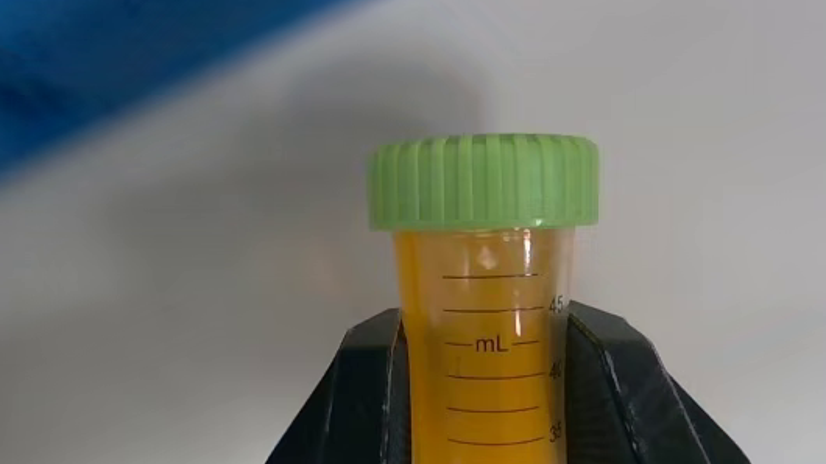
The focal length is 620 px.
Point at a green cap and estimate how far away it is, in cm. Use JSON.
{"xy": [483, 179], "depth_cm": 7.9}
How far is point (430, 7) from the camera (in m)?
0.13
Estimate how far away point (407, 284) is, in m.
0.09
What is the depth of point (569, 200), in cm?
8.3
